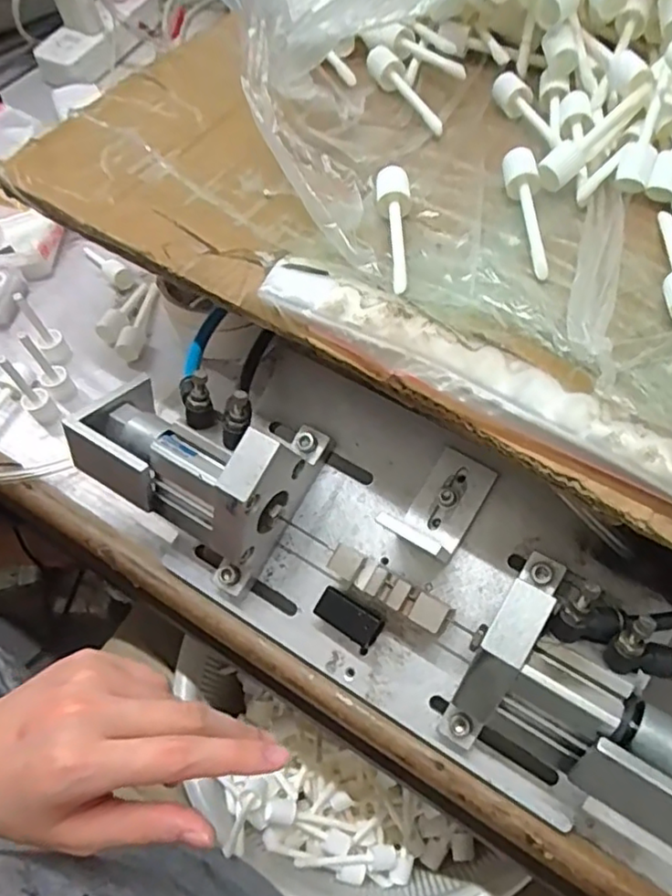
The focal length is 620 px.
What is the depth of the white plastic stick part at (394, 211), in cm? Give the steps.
Edges: (395, 165), (395, 295)
Physical size ≈ 6.8 cm
Apparent size = 295 - 165 = 130 px
Depth = focal length * physical size / apparent size = 620 * 6.8 / 130 = 32.4 cm
